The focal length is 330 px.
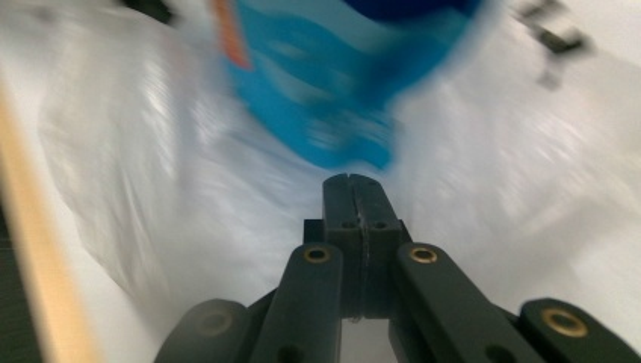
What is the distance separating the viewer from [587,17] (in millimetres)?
197

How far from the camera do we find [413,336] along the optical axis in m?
0.07

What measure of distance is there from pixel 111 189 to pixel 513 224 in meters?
0.18

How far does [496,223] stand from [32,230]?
20.1 cm

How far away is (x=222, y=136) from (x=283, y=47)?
75mm

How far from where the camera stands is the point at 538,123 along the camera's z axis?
16.0 centimetres

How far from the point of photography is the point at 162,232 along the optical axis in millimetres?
133

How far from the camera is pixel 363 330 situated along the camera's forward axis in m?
0.10

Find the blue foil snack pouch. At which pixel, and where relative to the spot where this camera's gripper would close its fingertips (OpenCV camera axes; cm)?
(333, 83), offset (-0.5, -3.7, -1.0)

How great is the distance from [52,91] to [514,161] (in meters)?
0.24

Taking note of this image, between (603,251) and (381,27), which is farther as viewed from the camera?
(603,251)

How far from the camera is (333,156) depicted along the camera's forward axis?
12.8 centimetres

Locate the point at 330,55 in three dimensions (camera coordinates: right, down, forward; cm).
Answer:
(0.3, -3.5, 9.2)

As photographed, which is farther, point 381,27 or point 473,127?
point 473,127

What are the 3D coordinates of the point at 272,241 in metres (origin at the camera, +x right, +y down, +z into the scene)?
(-0.019, 0.025, 0.135)

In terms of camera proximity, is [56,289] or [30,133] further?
[30,133]

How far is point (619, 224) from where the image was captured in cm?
13.5

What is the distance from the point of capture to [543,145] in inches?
6.06
